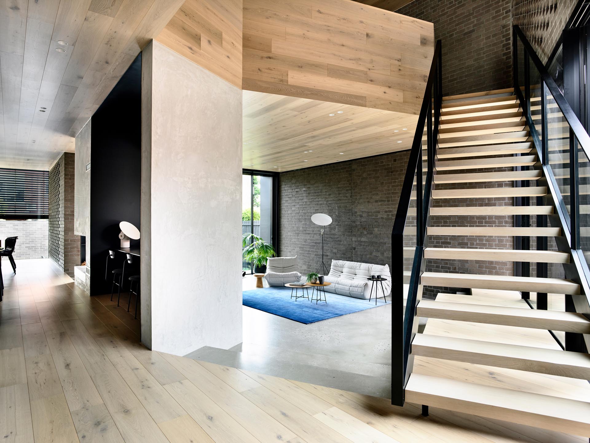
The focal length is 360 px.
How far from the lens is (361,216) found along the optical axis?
9055 millimetres

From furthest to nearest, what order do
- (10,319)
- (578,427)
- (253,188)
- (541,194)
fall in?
(253,188) → (10,319) → (541,194) → (578,427)

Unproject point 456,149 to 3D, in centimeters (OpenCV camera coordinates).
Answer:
(186, -83, 409)

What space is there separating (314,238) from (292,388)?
8025 millimetres

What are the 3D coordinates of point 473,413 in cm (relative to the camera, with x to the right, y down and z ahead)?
(93, 101, 186)

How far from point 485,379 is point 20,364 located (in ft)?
11.3

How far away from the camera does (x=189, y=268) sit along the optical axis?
3.56 m

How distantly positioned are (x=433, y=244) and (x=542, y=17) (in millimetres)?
3991

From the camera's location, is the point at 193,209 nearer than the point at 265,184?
Yes

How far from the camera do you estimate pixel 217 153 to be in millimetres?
3885

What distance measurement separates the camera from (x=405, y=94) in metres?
5.32

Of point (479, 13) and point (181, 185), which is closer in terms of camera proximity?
point (181, 185)

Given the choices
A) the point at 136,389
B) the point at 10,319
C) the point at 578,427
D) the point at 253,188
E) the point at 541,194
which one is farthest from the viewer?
the point at 253,188

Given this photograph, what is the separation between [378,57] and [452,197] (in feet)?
9.04

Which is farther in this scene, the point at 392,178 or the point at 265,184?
the point at 265,184

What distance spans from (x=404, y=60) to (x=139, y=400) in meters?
5.37

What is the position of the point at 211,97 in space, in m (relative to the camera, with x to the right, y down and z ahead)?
(-0.90, -1.33, 3.81)

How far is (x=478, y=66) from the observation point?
712cm

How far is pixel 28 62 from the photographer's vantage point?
3.47 m

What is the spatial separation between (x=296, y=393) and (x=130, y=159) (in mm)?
4961

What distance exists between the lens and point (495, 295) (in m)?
5.10

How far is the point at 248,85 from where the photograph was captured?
4.34m

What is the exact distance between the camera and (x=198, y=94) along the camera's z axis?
3.62 m
